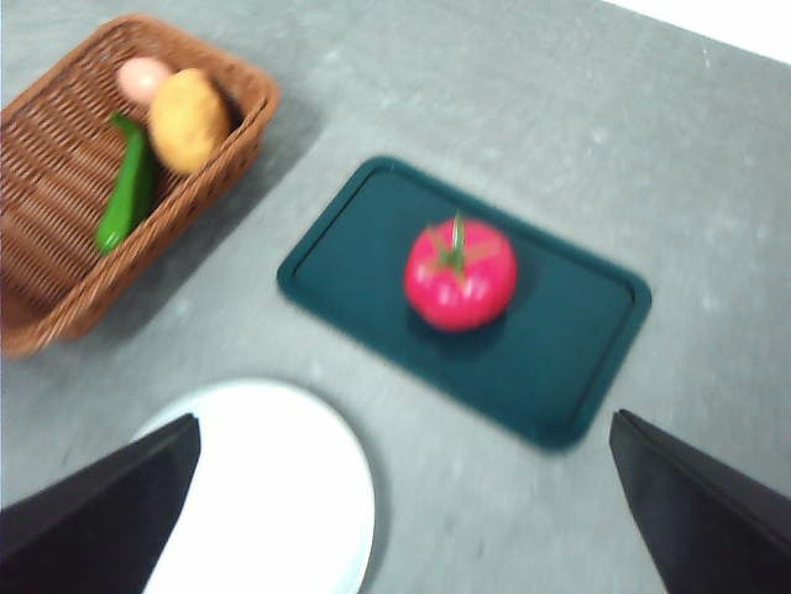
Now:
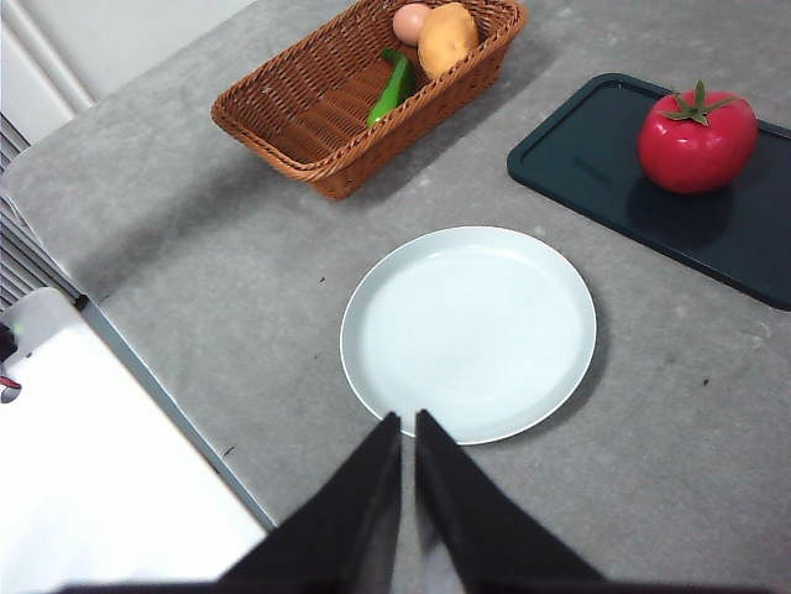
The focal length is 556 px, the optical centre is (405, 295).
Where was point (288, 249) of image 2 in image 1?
[16, 419]
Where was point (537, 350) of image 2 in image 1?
[317, 539]
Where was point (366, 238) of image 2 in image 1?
[115, 395]
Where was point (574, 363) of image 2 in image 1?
[355, 552]
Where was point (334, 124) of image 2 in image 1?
[62, 223]
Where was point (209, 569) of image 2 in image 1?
out of view
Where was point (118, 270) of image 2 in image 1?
out of view
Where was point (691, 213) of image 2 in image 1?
[464, 343]
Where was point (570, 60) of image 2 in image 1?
[340, 129]
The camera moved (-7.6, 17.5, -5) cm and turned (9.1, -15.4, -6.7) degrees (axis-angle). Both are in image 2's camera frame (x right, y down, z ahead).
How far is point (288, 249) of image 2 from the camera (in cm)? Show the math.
In image 1: (16, 419)
Lens distortion: small
Without the rotation = (16, 419) rotated by (-9.1, 15.4, 6.7) degrees = (182, 457)
Shift in y = 457 − 249 = 208 px
Pixels from centre = 457 − 295 = 162 px
Depth = (focal length × move down − pixels from centre × move ahead) / shift = (556 × 17.5 − 162 × (-5)) / 208 = (9730 − (-810)) / 208 = 10540 / 208 = 50.7 cm
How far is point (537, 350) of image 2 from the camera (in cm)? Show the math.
In image 1: (317, 539)
Lens distortion: small
Without the rotation = (317, 539) rotated by (-9.1, 15.4, 6.7) degrees = (431, 645)
Shift in y = 645 − 350 = 295 px
Pixels from centre = 645 − 295 = 350 px
Depth = (focal length × move down − pixels from centre × move ahead) / shift = (556 × 17.5 − 350 × (-5)) / 295 = (9730 − (-1750)) / 295 = 11480 / 295 = 38.9 cm
